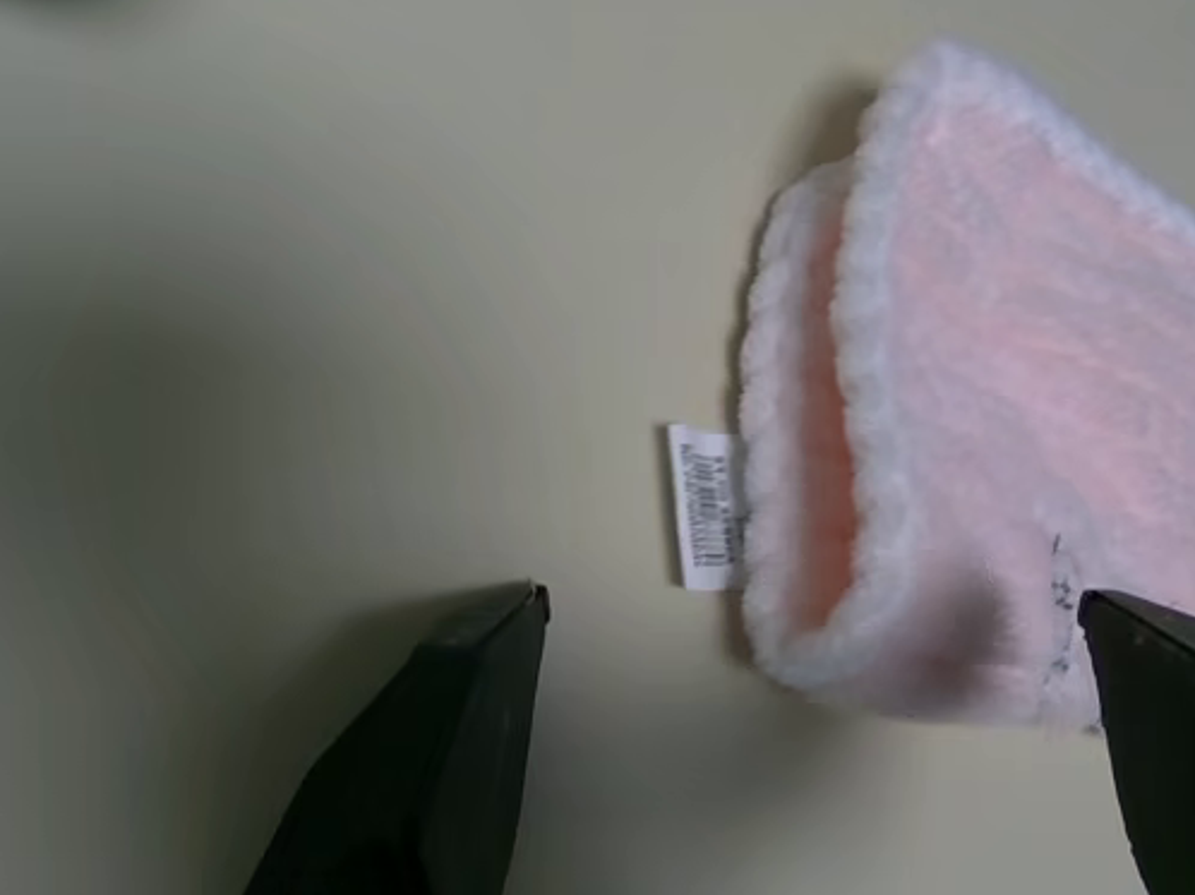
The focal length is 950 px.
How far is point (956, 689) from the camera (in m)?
0.154
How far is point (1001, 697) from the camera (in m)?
0.160
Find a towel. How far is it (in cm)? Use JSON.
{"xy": [1030, 389], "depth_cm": 18.2}
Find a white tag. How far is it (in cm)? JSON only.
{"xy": [706, 457], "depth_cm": 15.3}
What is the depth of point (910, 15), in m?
0.202
